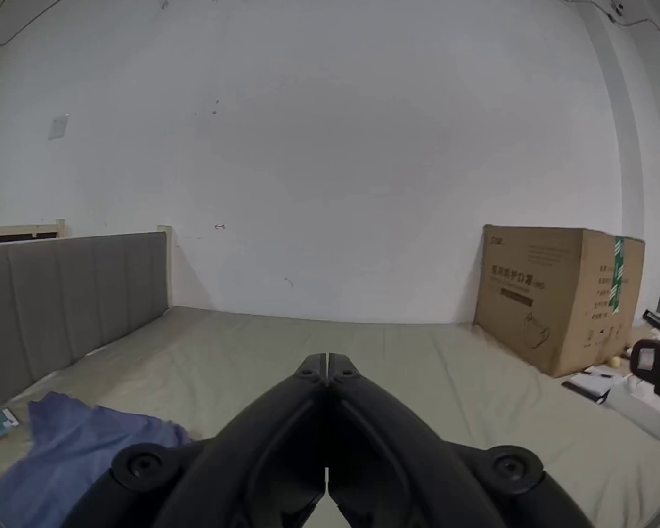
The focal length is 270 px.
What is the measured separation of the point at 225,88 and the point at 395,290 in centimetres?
124.8

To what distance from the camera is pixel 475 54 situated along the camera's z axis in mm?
1017

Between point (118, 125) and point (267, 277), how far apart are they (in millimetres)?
1186

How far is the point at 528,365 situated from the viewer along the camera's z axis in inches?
29.21

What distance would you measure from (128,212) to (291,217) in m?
0.86

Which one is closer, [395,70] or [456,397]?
[456,397]

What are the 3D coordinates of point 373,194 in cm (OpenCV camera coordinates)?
(18.9, -30.0, 112.8)

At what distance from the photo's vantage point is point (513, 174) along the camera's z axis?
1125 millimetres

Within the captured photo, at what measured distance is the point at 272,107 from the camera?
3.449 ft

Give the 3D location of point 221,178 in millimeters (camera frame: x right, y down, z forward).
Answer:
(-489, -376, 1095)

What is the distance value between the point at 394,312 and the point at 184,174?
3.834ft

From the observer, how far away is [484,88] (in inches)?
41.32

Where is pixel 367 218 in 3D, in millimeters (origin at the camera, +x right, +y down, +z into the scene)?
(162, -195, 1142)

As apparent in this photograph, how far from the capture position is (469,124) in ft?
3.55

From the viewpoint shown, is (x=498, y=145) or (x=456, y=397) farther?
(x=498, y=145)

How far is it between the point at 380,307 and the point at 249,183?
31.74 inches

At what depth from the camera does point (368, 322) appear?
120.8 centimetres

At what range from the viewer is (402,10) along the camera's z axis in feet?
3.19

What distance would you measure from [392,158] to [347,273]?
1.794ft

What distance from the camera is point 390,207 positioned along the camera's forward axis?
1138mm

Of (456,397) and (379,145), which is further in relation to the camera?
(379,145)
